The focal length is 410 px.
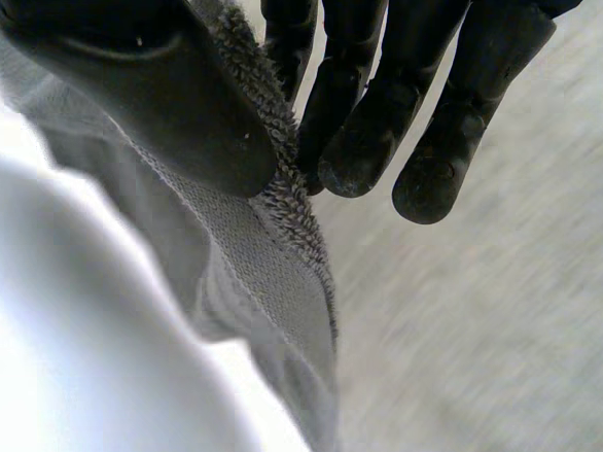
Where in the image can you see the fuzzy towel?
[269, 239]

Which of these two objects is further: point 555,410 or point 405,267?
point 405,267

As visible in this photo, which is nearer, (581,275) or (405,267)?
(581,275)

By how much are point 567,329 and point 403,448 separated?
24.7cm

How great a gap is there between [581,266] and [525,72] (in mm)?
258

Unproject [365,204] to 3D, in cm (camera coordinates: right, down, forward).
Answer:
(9.5, -3.2, 60.2)

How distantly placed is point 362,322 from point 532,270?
0.226m

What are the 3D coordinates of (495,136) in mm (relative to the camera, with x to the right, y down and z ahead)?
(256, -118, 534)

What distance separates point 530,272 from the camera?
1.603 ft

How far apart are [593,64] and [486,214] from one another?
22.1cm

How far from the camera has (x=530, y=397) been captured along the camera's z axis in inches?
18.39

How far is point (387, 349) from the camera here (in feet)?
1.812

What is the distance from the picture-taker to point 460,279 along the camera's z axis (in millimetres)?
524

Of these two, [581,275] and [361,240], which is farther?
[361,240]

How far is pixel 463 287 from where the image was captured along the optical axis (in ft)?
1.707

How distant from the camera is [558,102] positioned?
1.661 feet

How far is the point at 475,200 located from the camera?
532 millimetres

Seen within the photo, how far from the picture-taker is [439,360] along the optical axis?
519 millimetres
